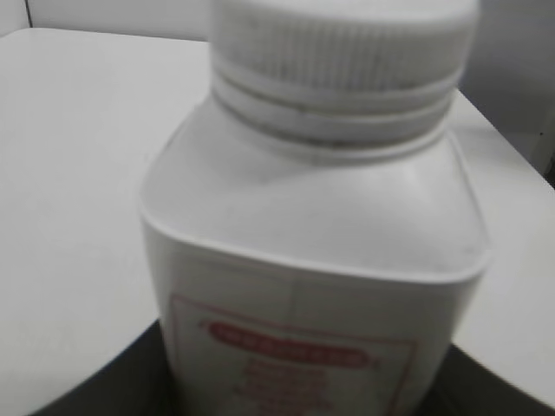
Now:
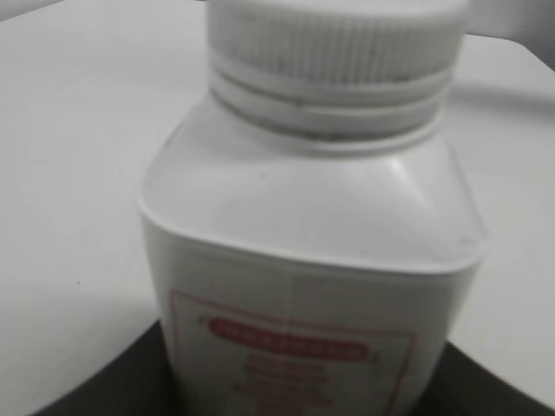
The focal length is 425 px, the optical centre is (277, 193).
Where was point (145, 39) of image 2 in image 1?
[81, 88]
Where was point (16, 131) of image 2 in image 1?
out of view
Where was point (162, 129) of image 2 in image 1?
[103, 190]
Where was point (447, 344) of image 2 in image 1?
on the gripper
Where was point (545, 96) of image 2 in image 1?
[456, 122]
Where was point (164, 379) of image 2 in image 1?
on the gripper
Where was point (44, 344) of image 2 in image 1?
out of view
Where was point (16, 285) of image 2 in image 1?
out of view
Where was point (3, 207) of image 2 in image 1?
out of view
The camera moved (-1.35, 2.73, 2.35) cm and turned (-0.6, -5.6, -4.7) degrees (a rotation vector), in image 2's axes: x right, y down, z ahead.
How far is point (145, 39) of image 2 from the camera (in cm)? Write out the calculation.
Same point in image 1: (81, 88)
Lens distortion: small
Corrected for the turn = (81, 88) rotated by (0.6, 5.6, 4.7) degrees = (138, 74)
Parallax in y = 74 - 39 = 35 px
Pixels from centre = 74 - 193 = -119 px
Depth = (focal length · move down - pixels from centre · move ahead) / parallax = (425 · 2.73 - (-119) · 2.35) / 35 = (1160.25 - (-279.65)) / 35 = 1439.9 / 35 = 41.1 cm
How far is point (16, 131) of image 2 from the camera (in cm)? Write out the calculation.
Same point in image 1: out of view, so can't triangulate
Depth ≈ 25.8 cm
